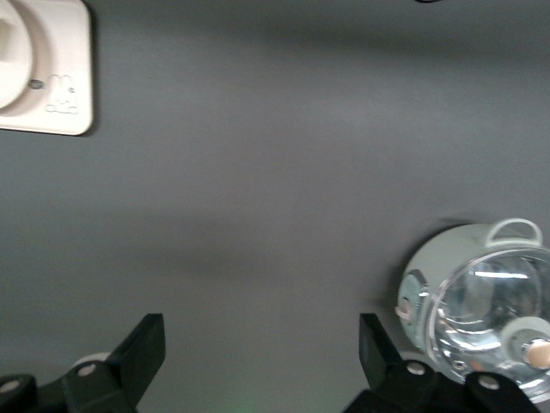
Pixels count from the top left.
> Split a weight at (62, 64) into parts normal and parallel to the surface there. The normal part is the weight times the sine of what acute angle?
87°
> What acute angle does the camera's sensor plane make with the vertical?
78°
